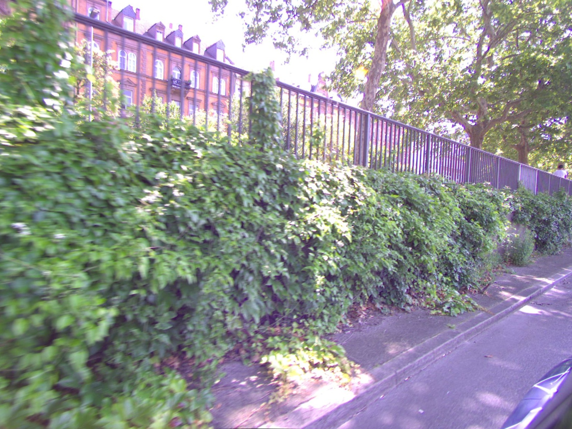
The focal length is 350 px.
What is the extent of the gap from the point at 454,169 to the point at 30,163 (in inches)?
287

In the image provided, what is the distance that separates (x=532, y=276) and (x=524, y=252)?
1917 mm

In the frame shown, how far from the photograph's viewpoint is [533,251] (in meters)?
11.1

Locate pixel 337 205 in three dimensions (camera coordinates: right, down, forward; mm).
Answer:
(582, -100, 4125)

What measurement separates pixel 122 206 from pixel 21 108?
78 cm

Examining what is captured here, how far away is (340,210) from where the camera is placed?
13.7 ft

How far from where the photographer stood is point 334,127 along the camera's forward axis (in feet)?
14.6

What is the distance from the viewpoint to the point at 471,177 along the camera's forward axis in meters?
8.11

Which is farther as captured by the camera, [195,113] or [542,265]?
[542,265]

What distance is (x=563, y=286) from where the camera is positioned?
24.3ft

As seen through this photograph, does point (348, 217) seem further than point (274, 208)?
Yes

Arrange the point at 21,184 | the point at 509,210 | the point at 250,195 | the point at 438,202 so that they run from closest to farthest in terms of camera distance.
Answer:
the point at 21,184 → the point at 250,195 → the point at 438,202 → the point at 509,210

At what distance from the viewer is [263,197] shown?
10.6 feet

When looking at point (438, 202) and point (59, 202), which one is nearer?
point (59, 202)

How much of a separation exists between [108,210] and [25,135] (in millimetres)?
596

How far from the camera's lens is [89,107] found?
6.81 ft

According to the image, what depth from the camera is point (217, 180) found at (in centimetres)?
279

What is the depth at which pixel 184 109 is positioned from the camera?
307 cm

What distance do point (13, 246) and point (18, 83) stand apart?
1.21 m

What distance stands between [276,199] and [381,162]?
2.80 meters

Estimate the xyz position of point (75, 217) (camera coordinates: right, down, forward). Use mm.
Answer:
(-1138, 15, 1844)

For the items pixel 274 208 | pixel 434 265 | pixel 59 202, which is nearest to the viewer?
pixel 59 202

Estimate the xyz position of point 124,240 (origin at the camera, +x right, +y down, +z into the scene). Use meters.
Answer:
(-0.99, 0.16, 2.12)
